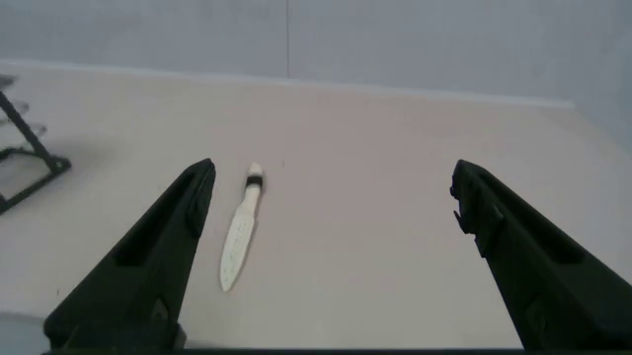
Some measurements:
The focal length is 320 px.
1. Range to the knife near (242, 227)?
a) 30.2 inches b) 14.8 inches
b
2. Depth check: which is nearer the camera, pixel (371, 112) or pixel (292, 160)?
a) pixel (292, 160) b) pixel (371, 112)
a
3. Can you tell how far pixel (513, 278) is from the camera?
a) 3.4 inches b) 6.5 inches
a
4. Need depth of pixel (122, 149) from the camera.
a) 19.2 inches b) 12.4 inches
a
